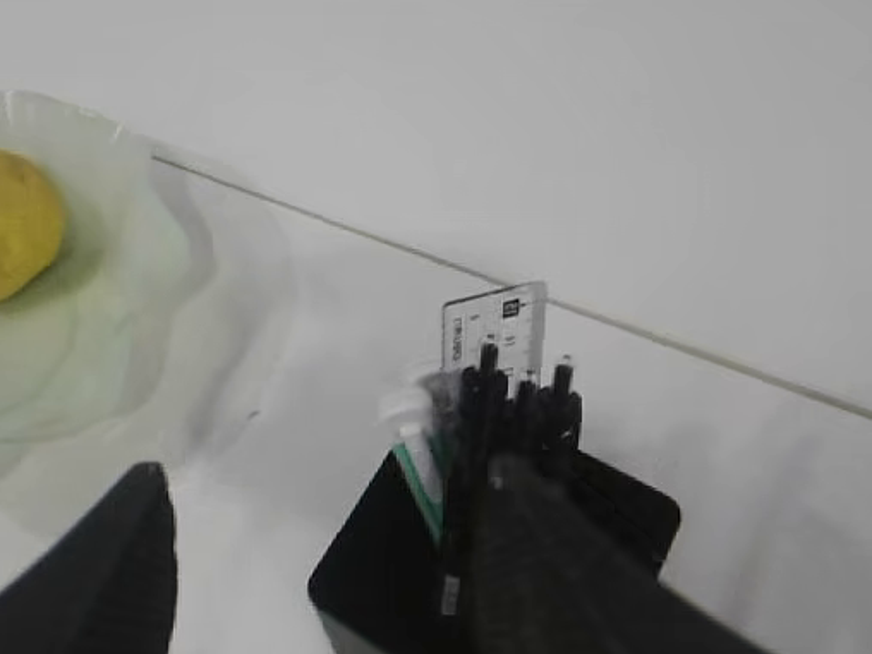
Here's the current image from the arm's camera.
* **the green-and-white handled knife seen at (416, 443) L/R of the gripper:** Right.
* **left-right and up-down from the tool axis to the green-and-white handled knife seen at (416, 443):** Right by 1.1 in / down by 1.9 in.
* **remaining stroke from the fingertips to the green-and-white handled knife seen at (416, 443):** 3.3 in.
